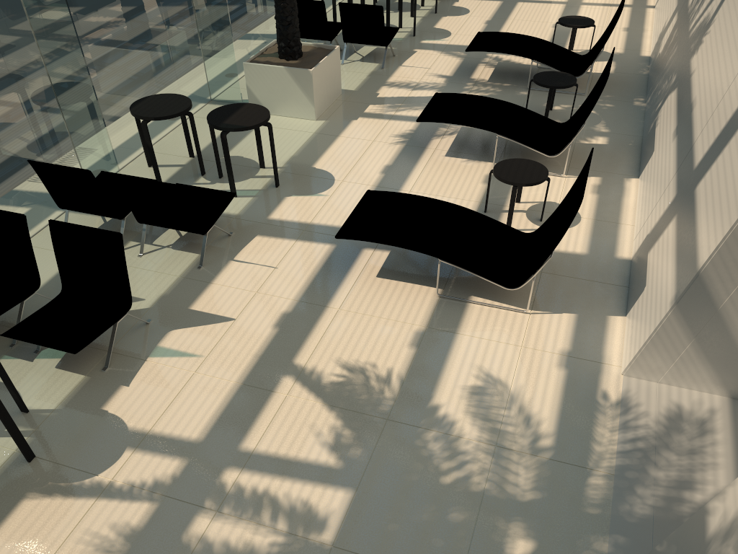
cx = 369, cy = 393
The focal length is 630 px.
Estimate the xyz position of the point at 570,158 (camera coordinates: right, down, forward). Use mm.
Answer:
(2457, -2873, 7665)

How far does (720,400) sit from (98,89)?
23.0 feet

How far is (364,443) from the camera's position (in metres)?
4.56

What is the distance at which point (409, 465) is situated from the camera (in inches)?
174

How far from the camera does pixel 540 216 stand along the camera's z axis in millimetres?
6731

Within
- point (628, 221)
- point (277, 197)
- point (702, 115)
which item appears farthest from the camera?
point (277, 197)

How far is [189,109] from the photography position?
22.9 feet

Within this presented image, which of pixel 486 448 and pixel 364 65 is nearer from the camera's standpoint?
pixel 486 448

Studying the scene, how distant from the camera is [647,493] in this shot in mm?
4212

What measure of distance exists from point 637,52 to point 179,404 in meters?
9.80

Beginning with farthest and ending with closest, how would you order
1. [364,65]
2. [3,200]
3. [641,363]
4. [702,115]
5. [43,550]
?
[364,65] > [3,200] > [702,115] > [641,363] > [43,550]

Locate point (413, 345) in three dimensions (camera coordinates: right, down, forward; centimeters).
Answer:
(37, -41, 529)

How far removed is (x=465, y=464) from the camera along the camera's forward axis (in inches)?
174

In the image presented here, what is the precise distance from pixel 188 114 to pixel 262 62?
2.01m

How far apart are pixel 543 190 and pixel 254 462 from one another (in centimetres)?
477

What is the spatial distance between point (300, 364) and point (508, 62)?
756 cm

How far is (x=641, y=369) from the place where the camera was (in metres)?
4.91

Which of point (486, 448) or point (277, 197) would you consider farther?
point (277, 197)

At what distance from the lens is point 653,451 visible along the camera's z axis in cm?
446

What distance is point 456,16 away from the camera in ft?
38.8

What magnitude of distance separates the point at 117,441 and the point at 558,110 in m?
7.39

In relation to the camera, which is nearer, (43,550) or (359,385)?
(43,550)

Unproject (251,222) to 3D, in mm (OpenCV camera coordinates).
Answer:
(-1260, -1832, 6720)
